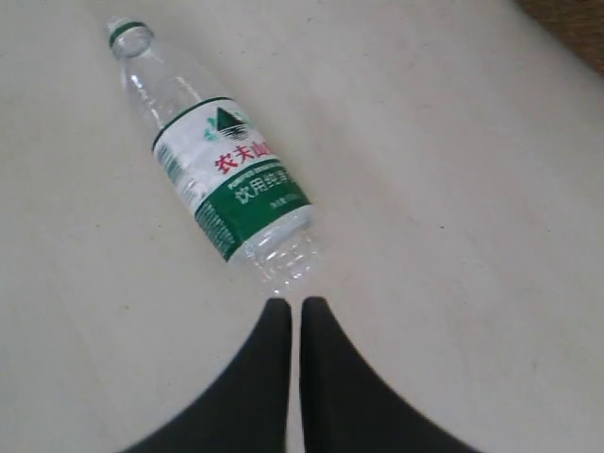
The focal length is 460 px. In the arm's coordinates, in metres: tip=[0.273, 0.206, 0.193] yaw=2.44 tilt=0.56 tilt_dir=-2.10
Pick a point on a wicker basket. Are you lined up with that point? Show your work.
Wicker basket: at (566, 20)
Going straight down, the gripper lands at: (324, 311)
Gap right in the image ~ 0.163 m
Gap up in the image ~ 0.198 m
Image right, in the arm's axes = (cos(yaw), sin(yaw)) = (cos(2.44), sin(2.44)) = (-0.764, 0.645)
Image up, in the arm's axes = (-sin(yaw), cos(yaw)) = (-0.645, -0.764)
Move = gap right * image right + gap up * image up = 0.163 * (-0.764, 0.645) + 0.198 * (-0.645, -0.764) = (-0.252, -0.046) m
Target = tip + move = (0.273, 0.206) + (-0.252, -0.046) = (0.021, 0.160) m
Distance to move = sqrt((-0.252)**2 + (-0.046)**2) = 0.256 m
Lined up (within 0.02 m)? 0.256 >= 0.02, so no
